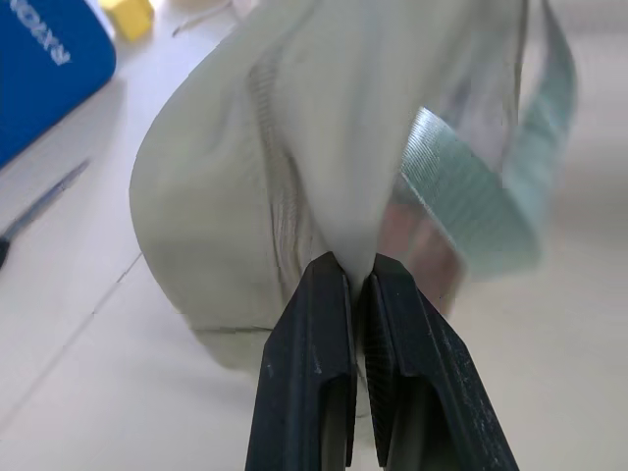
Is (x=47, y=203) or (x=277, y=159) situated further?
(x=47, y=203)

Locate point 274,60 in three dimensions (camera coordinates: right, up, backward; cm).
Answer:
(-1.1, 4.8, -10.4)

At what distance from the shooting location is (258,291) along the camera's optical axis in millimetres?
119

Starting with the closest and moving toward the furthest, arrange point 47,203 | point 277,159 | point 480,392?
point 480,392, point 277,159, point 47,203

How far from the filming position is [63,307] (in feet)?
0.896

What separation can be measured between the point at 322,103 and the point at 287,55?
0.023m

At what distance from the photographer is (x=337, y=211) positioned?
8.2 cm

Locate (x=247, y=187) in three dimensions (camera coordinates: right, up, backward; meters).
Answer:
(-0.017, 0.013, -0.101)

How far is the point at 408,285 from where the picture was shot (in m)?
0.076

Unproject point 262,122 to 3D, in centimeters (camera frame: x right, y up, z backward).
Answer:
(-1.3, 2.9, -10.0)

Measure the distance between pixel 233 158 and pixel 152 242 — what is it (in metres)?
0.034

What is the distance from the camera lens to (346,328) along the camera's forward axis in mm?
66

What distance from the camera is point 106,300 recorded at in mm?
268

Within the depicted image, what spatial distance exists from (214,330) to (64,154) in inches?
14.42

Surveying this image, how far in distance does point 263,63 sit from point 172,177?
1.56 inches

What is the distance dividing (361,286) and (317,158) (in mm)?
30

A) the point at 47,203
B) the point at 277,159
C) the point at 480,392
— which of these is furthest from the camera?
the point at 47,203

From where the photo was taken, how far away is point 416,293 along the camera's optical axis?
0.074 metres

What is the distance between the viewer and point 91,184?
0.354m

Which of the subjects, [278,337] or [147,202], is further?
[147,202]

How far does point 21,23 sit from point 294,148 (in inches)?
17.93

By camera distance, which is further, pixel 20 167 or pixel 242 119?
pixel 20 167

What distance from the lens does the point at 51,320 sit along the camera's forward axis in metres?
0.269
